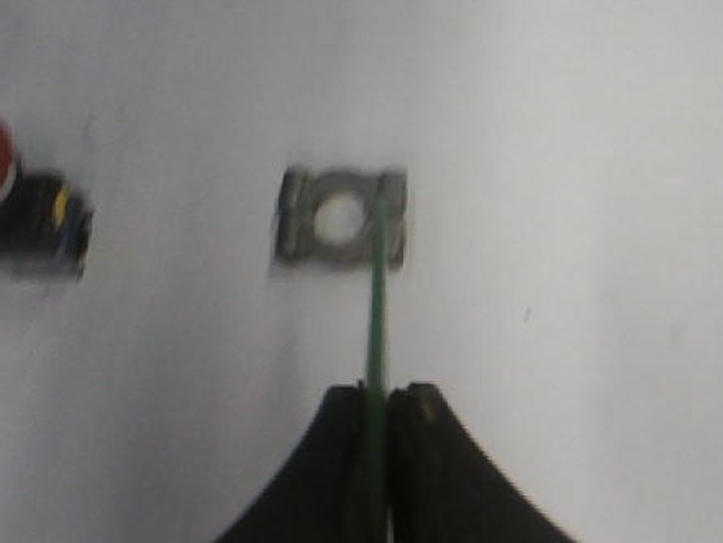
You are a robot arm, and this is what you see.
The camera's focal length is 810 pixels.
the spot at pixel (x=686, y=353) z distance from camera - 0.304 meters
viewer distance to the spot at pixel (x=163, y=435) - 0.310 meters
camera-to-spot at pixel (x=546, y=214) distance - 0.329 meters
line length the spot at pixel (x=546, y=214) to the spot at pixel (x=163, y=435) - 0.175 meters
the spot at pixel (x=663, y=319) camera distance - 0.309 meters
range the spot at pixel (x=699, y=258) to the spot at pixel (x=602, y=87) - 0.085 meters
farther from camera (the spot at pixel (x=646, y=501) vs the spot at pixel (x=602, y=87)) - the spot at pixel (x=602, y=87)
